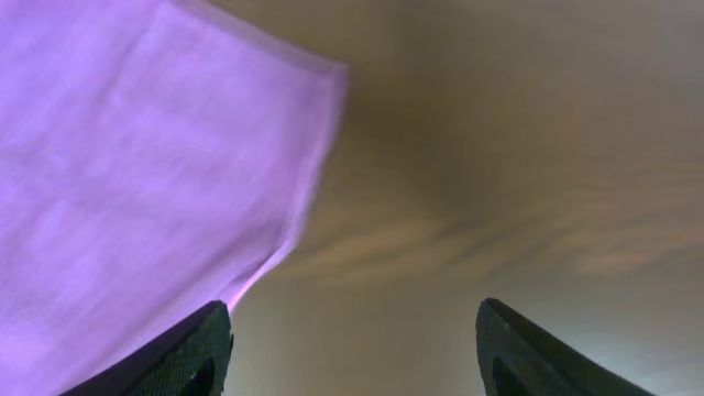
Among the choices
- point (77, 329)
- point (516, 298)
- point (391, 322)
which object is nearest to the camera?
point (77, 329)

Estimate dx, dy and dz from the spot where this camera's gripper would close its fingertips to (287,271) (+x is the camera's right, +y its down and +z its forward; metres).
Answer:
(-0.041, 0.016, 0.149)

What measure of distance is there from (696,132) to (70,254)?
21.29 inches

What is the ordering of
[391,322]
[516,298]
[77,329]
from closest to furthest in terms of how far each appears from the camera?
[77,329] < [391,322] < [516,298]

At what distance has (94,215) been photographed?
216mm

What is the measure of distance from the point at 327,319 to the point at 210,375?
0.167 meters

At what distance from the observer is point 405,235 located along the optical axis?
267 millimetres

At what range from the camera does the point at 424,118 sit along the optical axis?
276 millimetres

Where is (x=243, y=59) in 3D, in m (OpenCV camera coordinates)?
(-0.072, -0.094, 0.244)

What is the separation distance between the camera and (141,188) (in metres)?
0.223

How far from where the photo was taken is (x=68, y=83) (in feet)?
0.711

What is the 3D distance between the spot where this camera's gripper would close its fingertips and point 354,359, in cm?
17.6

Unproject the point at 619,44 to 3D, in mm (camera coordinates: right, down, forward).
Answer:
(257, -144, 335)

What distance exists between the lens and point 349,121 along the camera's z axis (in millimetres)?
261

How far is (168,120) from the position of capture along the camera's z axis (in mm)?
230

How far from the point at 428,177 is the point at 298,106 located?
0.363 feet

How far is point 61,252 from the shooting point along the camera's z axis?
210 mm

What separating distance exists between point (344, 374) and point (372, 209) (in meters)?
0.117

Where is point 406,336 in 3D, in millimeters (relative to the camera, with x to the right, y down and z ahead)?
(42, 103, 262)

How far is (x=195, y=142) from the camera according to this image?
0.233 metres

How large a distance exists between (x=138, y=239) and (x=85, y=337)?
0.064m

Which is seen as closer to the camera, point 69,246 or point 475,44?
point 69,246

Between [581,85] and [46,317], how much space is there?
1.435 ft

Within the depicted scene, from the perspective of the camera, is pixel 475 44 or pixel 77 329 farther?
pixel 475 44

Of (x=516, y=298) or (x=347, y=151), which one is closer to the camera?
(x=347, y=151)

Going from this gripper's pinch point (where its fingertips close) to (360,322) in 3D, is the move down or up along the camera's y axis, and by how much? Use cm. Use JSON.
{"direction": "down", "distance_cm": 5.5}

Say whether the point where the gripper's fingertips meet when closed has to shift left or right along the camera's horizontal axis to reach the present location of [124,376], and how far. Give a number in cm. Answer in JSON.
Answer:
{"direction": "left", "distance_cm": 3.9}
